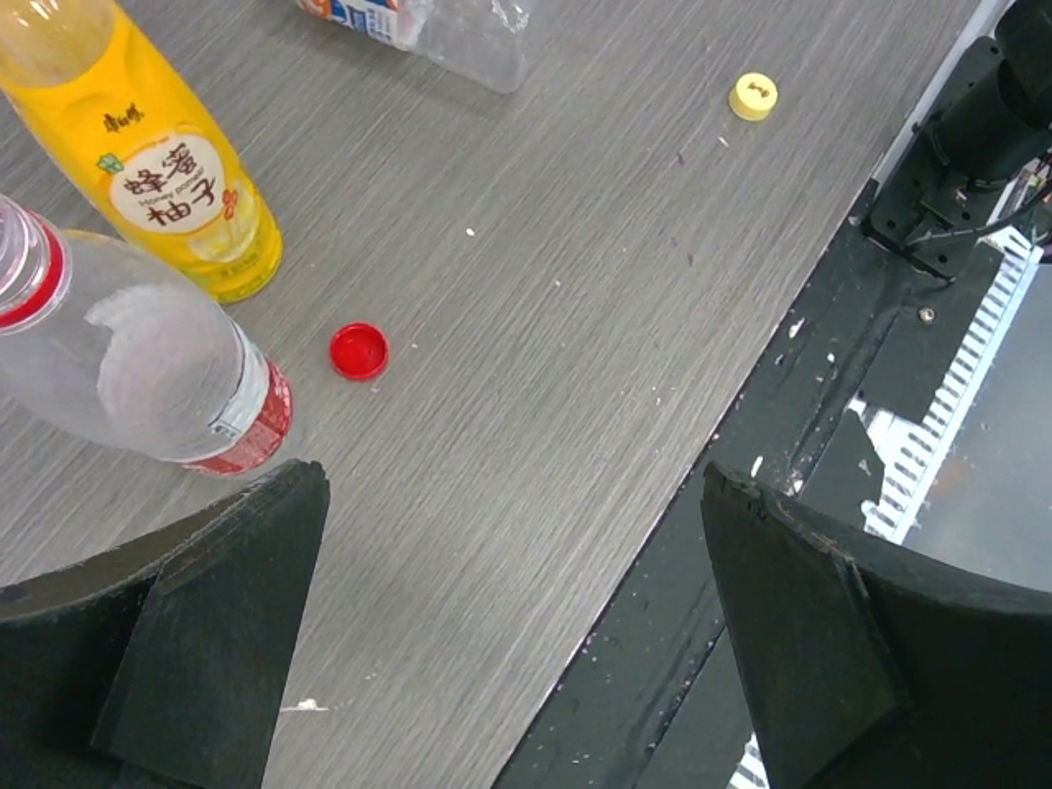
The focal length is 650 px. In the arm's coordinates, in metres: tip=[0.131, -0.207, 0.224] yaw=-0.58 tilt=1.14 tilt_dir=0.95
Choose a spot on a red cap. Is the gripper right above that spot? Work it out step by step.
Red cap: pixel (359, 352)
Spot straight below the gripper: (478, 533)
Error right in the image ≈ -0.070 m
Error up in the image ≈ 0.099 m
Image right, in the arm's axes = (cos(yaw), sin(yaw)) = (cos(-0.58), sin(-0.58)) = (0.836, -0.548)
Image up, in the arm's axes = (-sin(yaw), cos(yaw)) = (0.548, 0.836)
Move = error right × image right + error up × image up = -0.070 × (0.836, -0.548) + 0.099 × (0.548, 0.836) = (-0.004, 0.121) m
Goal = tip + move = (0.131, -0.207) + (-0.004, 0.121) = (0.127, -0.086) m
Length of the move = √((-0.004)² + 0.121²) = 0.121 m
Lined up (within 0.02 m)? 0.121 ≥ 0.02, so no
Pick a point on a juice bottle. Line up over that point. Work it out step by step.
Juice bottle: pixel (101, 97)
Spot straight below the gripper: (478, 533)
Error right in the image ≈ -0.137 m
Error up in the image ≈ 0.135 m
Image right, in the arm's axes = (cos(yaw), sin(yaw)) = (cos(-0.58), sin(-0.58)) = (0.836, -0.548)
Image up, in the arm's axes = (-sin(yaw), cos(yaw)) = (0.548, 0.836)
Move = error right × image right + error up × image up = -0.137 × (0.836, -0.548) + 0.135 × (0.548, 0.836) = (-0.041, 0.188) m
Goal = tip + move = (0.131, -0.207) + (-0.041, 0.188) = (0.090, -0.019) m
Length of the move = √((-0.041)² + 0.188²) = 0.192 m
Lined up to begin with (within 0.02 m)? 0.192 ≥ 0.02, so no
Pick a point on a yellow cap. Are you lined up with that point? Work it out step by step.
Yellow cap: pixel (753, 97)
Spot straight below the gripper: (478, 533)
Error right in the image ≈ 0.178 m
Error up in the image ≈ 0.286 m
Image right, in the arm's axes = (cos(yaw), sin(yaw)) = (cos(-0.58), sin(-0.58)) = (0.836, -0.548)
Image up, in the arm's axes = (-sin(yaw), cos(yaw)) = (0.548, 0.836)
Move = error right × image right + error up × image up = 0.178 × (0.836, -0.548) + 0.286 × (0.548, 0.836) = (0.306, 0.142) m
Goal = tip + move = (0.131, -0.207) + (0.306, 0.142) = (0.437, -0.065) m
Length of the move = √(0.306² + 0.142²) = 0.337 m
Lined up (within 0.02 m)? 0.337 ≥ 0.02, so no
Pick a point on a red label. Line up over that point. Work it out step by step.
Red label: pixel (268, 431)
Spot straight below the gripper: (478, 533)
Error right in the image ≈ -0.096 m
Error up in the image ≈ 0.040 m
Image right, in the arm's axes = (cos(yaw), sin(yaw)) = (cos(-0.58), sin(-0.58)) = (0.836, -0.548)
Image up, in the arm's axes = (-sin(yaw), cos(yaw)) = (0.548, 0.836)
Move = error right × image right + error up × image up = -0.096 × (0.836, -0.548) + 0.040 × (0.548, 0.836) = (-0.058, 0.086) m
Goal = tip + move = (0.131, -0.207) + (-0.058, 0.086) = (0.073, -0.121) m
Length of the move = √((-0.058)² + 0.086²) = 0.104 m
Lined up to begin with (within 0.02 m)? 0.104 ≥ 0.02, so no
